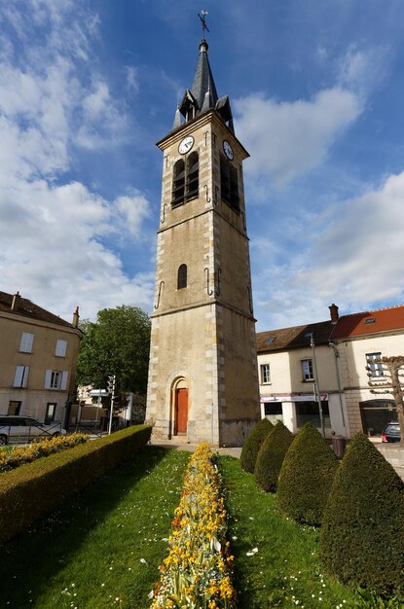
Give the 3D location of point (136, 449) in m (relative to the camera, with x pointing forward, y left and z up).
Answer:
(12.23, 2.41, -5.37)

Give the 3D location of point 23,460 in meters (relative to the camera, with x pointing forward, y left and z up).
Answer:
(7.95, 4.27, -3.75)

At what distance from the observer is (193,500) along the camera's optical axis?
5395 millimetres

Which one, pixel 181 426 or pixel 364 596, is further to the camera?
pixel 181 426

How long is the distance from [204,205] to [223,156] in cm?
490

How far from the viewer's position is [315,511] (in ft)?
18.4

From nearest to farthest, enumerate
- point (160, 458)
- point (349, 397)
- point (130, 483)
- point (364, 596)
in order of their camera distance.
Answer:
point (364, 596) → point (130, 483) → point (160, 458) → point (349, 397)

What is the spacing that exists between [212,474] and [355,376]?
18045mm

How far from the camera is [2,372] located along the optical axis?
23.5 meters

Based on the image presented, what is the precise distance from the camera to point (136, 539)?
5.20 m

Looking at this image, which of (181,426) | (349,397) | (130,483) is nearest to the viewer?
(130,483)

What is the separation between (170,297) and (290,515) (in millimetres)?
13219

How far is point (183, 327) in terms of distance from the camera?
1670 cm

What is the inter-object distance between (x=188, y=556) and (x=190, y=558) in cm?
8

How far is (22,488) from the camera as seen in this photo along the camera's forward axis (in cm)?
536

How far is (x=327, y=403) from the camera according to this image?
23391 millimetres

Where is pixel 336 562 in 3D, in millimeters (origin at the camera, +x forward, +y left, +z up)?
(3943, -1598, -3074)

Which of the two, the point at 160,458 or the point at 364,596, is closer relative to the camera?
the point at 364,596

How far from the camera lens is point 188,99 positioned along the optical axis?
23484 mm

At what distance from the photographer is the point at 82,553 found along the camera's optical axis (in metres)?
4.75

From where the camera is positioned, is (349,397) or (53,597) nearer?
(53,597)

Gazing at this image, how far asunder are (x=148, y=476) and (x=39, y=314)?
22346mm

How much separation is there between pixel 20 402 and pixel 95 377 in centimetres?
735
